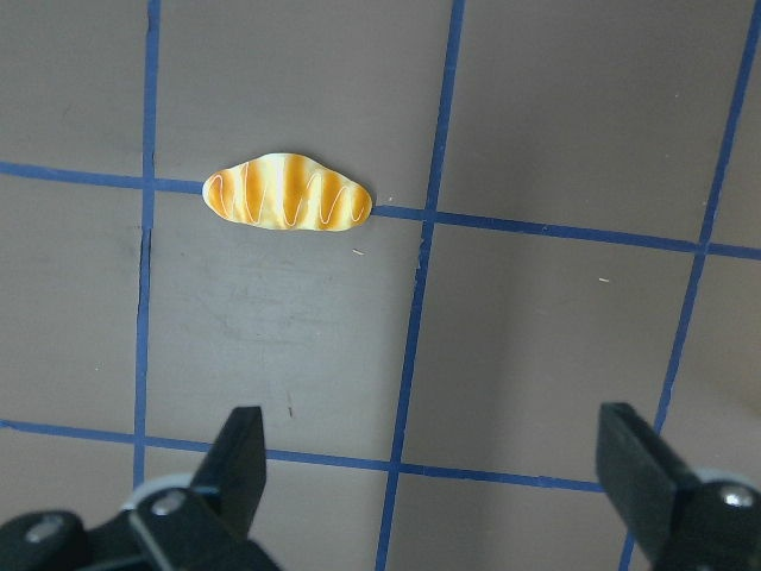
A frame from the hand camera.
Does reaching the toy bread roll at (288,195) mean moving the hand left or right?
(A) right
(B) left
B
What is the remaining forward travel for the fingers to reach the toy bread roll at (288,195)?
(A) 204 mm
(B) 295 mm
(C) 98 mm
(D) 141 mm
B
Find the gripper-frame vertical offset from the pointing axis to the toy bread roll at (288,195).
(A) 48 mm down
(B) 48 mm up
B
